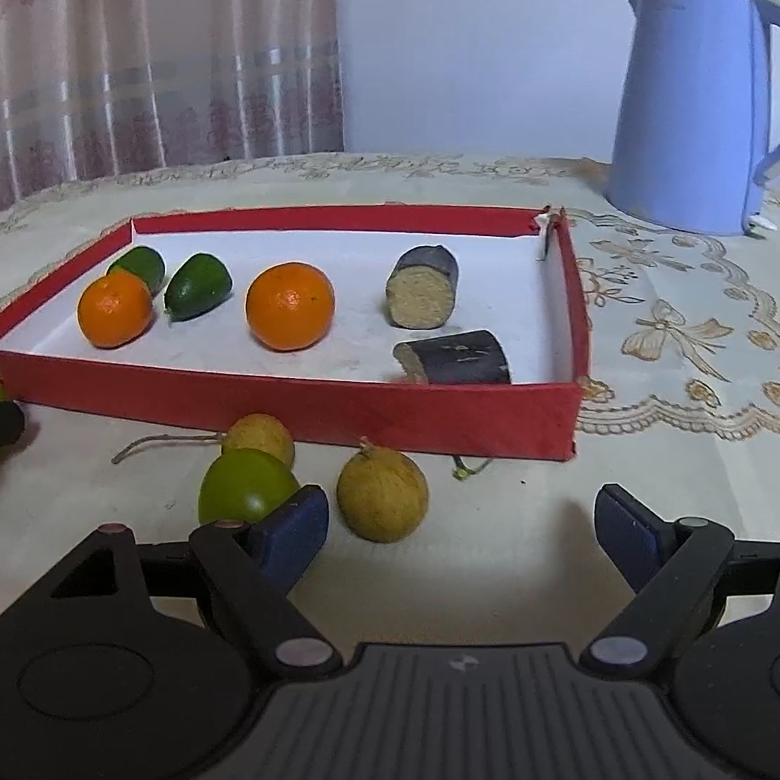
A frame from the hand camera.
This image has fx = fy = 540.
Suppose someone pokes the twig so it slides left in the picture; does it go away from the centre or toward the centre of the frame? away from the centre
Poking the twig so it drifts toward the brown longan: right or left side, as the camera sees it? left
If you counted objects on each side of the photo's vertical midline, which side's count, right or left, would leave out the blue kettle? left
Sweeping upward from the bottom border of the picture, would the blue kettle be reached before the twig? no
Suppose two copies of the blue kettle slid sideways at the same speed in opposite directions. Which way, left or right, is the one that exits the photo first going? right
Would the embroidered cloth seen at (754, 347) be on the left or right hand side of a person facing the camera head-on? left
